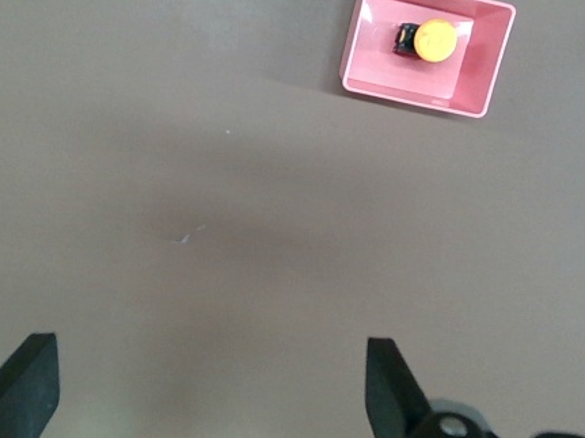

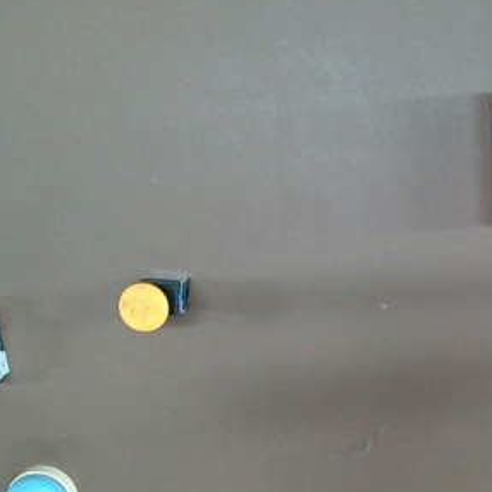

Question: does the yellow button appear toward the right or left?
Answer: left

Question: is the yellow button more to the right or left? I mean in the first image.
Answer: right

